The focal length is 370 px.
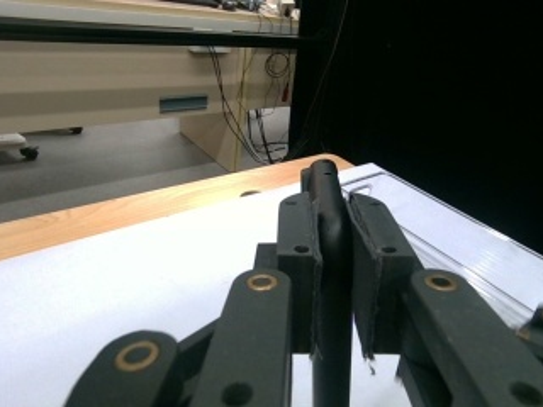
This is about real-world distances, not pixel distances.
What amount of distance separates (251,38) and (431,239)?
0.982m

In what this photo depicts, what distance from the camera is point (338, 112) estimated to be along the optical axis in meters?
1.540

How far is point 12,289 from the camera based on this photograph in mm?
339

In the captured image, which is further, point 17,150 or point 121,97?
point 17,150

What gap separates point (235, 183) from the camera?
587mm

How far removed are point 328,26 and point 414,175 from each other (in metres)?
0.650

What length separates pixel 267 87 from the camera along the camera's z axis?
1746 millimetres

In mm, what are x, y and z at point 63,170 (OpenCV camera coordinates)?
(-942, -151, 1714)

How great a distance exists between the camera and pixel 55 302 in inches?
13.09

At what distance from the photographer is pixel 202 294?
1.187 feet

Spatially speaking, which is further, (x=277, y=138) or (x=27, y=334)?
(x=277, y=138)

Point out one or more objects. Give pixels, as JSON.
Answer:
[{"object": "clear tray", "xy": [475, 255]}, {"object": "case", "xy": [328, 280]}]

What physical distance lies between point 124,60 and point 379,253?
1455mm

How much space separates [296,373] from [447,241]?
0.305 meters

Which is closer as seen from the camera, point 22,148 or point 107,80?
point 107,80

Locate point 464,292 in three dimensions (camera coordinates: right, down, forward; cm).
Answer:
(3.6, 1.7, 6.7)

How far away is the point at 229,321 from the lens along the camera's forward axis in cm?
6.2

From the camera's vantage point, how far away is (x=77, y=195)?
1.559 m
